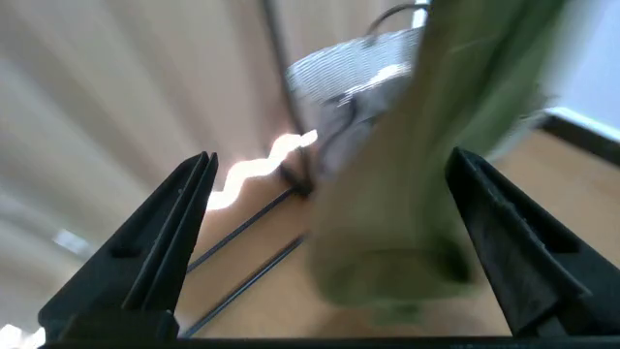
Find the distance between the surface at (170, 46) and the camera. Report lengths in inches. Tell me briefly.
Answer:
The depth of the surface at (170, 46) is 29.4 inches.
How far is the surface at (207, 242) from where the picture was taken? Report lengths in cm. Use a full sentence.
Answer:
Seen from the camera, the surface at (207, 242) lies at a depth of 102.1 centimeters.
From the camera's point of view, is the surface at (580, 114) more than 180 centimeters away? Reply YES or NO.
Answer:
NO
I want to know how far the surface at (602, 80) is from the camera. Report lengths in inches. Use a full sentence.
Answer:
The range from the camera to the surface at (602, 80) is 35.7 inches.
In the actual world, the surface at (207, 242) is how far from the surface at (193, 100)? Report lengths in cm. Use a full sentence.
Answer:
The segment joining the surface at (207, 242) and the surface at (193, 100) has a length of 44.7 centimeters.
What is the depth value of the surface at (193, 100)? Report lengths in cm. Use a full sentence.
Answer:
The range from the camera to the surface at (193, 100) is 86.6 centimeters.
